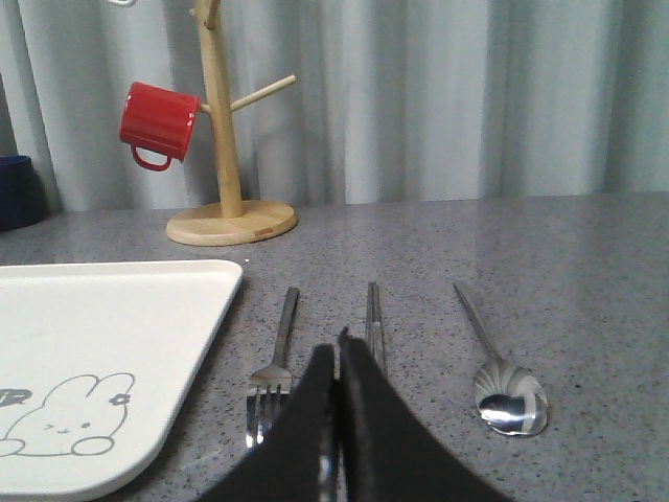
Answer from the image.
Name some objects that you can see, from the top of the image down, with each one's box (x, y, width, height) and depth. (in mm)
- wooden mug rack: [166, 0, 131, 246]; 587 mm
- red mug: [119, 82, 81, 90]; 519 mm
- white tray: [0, 260, 241, 241]; 336 mm
- silver spoon: [454, 281, 94, 155]; 275 mm
- silver fork: [246, 288, 53, 161]; 280 mm

